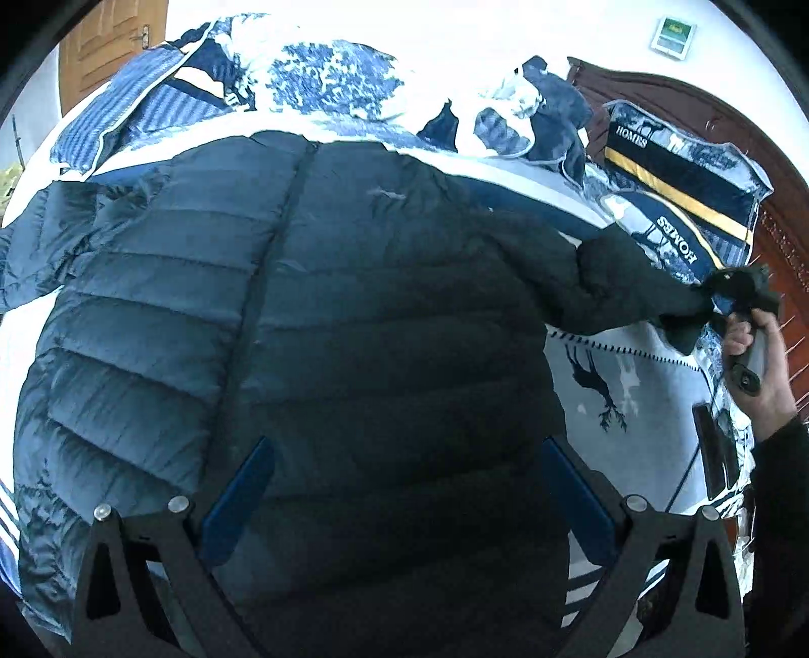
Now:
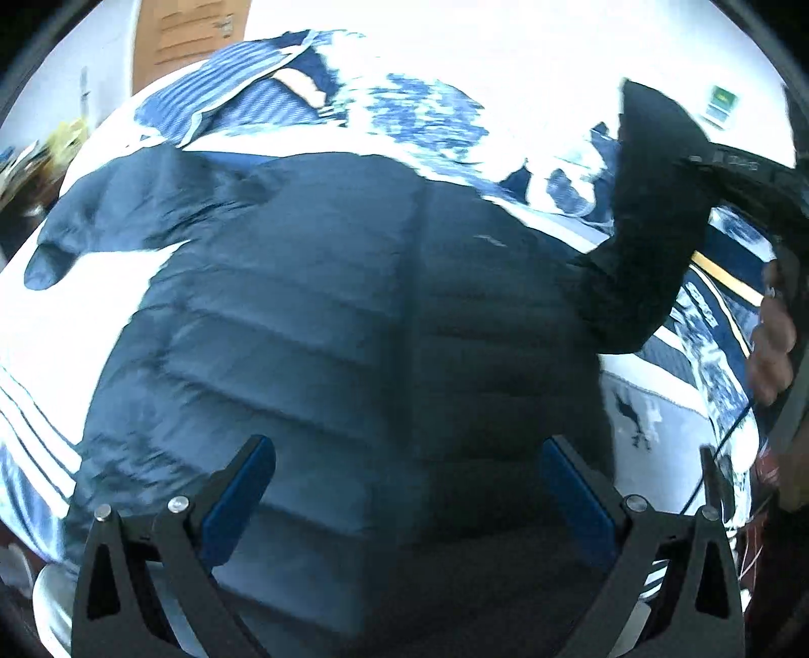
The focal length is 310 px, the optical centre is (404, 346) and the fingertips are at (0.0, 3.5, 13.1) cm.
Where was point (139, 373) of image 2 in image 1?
[34, 424]
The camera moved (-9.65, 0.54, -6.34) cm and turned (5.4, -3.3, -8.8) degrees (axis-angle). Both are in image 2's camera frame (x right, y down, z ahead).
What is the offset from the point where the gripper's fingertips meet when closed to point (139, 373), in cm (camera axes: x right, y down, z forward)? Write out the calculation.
Same point in image 1: (34, 424)
Lens distortion: too large to triangulate
Depth: about 17.3 cm
Right of the camera: about -20.5 cm
Down from the camera: about 2.1 cm
From the fingertips = (right, down, depth) - fingertips = (-20.5, 2.1, 17.3) - (0.0, 3.5, 13.1) = (-20.5, -1.4, 4.2) cm
Would the fingertips close on that exact spot? no
